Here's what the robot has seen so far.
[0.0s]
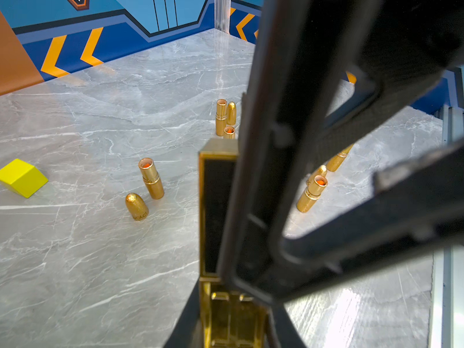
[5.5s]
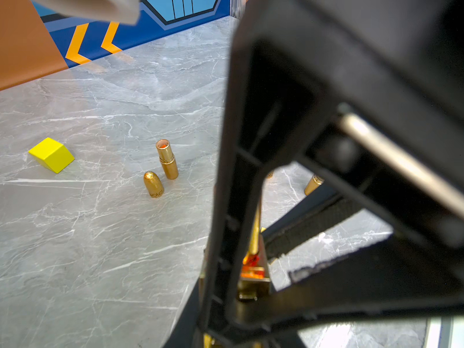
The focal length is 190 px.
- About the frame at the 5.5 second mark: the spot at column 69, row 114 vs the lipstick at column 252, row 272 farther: The spot at column 69, row 114.
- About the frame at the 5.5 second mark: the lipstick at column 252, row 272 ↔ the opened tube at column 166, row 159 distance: 0.211 meters.
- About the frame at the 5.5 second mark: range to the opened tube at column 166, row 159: 0.252 meters.
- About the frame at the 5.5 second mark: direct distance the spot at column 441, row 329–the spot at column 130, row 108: 0.505 meters.
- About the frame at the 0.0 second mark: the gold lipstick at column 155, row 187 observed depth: 0.247 meters.
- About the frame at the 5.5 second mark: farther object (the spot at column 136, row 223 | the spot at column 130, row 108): The spot at column 130, row 108.
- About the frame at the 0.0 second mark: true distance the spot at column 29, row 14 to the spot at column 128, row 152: 0.348 meters.
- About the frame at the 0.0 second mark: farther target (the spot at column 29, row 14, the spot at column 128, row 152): The spot at column 29, row 14.
